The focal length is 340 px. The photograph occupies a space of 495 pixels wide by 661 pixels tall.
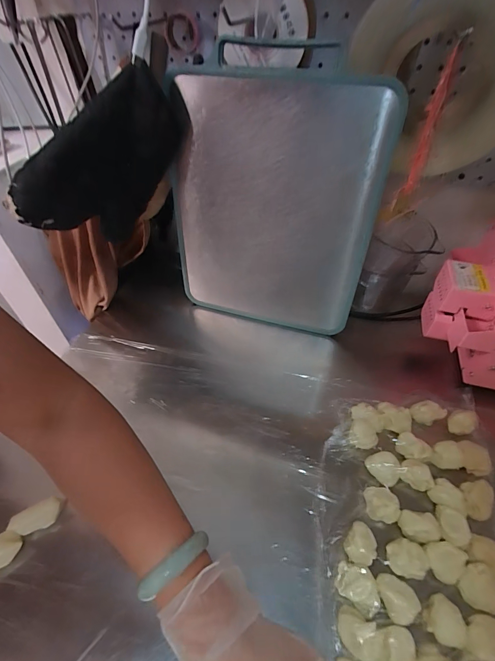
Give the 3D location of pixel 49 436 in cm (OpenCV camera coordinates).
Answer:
(-16.1, 8.6, 27.2)

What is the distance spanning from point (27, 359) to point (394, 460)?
402mm

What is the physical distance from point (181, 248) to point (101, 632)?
0.50m

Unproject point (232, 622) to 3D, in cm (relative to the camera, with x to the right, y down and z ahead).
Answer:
(-1.1, 20.9, 24.4)

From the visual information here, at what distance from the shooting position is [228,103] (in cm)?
39.8

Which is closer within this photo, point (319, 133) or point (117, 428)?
point (117, 428)

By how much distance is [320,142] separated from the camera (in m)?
0.40

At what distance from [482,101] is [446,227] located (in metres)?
0.25

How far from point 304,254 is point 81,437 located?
0.37m

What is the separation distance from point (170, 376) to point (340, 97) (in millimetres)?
428

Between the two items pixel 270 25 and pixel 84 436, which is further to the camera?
pixel 270 25

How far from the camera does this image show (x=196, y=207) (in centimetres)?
49.5

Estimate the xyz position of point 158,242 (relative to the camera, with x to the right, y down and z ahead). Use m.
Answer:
(-0.202, -0.200, 0.750)

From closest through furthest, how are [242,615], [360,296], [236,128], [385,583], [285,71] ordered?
[242,615], [385,583], [285,71], [236,128], [360,296]

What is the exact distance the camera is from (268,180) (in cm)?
43.5

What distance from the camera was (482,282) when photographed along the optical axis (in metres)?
0.44

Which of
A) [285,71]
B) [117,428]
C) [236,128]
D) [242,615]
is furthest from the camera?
[236,128]

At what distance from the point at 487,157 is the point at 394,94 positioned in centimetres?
21.1

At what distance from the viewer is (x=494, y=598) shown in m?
0.33

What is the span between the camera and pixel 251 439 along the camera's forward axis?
3.156ft

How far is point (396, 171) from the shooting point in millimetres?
401

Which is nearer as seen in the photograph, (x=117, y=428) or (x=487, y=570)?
(x=117, y=428)

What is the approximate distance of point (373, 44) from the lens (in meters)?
0.33
